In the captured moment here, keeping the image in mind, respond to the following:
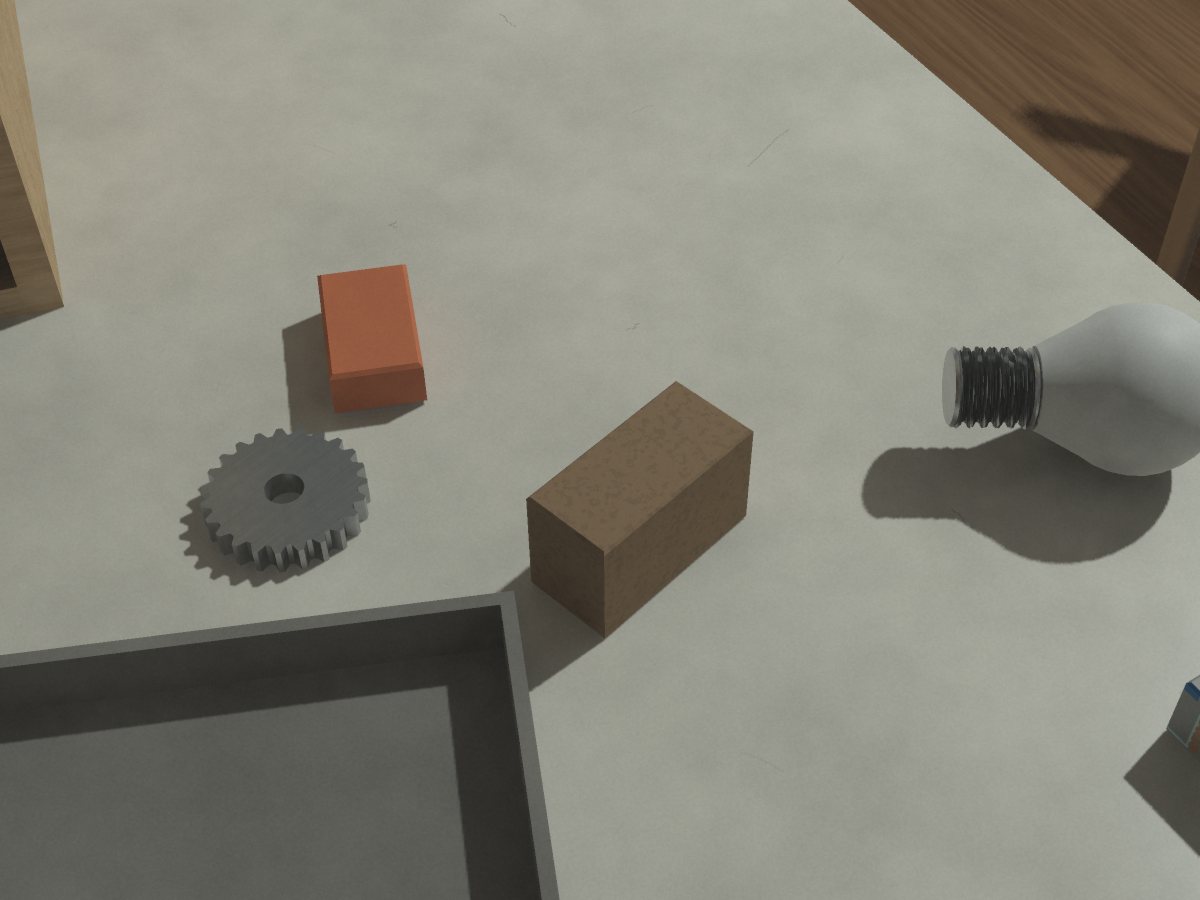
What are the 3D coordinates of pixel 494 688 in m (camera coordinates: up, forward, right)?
(-0.068, 0.478, -0.030)

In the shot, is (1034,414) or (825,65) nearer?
(1034,414)

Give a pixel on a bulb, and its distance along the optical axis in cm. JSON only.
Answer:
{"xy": [1092, 388], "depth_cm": 50.2}

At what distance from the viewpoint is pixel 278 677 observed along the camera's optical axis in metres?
0.481

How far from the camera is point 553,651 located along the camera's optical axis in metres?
0.490

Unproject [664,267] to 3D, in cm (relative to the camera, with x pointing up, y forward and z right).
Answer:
(6.5, 60.1, 2.3)

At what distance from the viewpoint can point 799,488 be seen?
0.531m

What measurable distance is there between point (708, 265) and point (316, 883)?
266 millimetres

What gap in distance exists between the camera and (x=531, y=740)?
1.451ft

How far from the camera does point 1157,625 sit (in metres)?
0.494

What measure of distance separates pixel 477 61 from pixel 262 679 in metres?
0.306

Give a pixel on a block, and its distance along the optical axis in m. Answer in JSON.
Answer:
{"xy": [371, 338], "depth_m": 0.552}

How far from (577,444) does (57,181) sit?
23.9 centimetres

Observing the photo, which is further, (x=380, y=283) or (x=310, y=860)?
(x=380, y=283)

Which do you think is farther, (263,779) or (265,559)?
(265,559)

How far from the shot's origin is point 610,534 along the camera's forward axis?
467mm

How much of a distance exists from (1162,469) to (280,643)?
0.268 metres

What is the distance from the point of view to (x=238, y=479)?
1.716 feet

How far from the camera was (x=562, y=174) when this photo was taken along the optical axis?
2.086 feet
